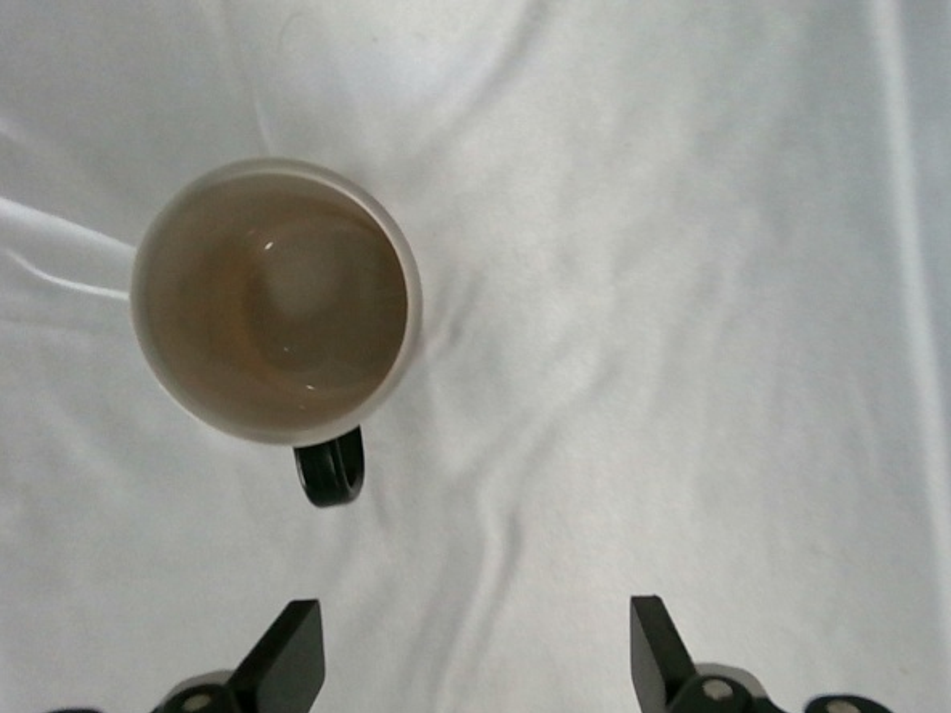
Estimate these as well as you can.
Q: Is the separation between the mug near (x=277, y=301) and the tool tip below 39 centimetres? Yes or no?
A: yes
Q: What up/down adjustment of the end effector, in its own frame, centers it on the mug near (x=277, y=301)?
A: up by 8.5 centimetres
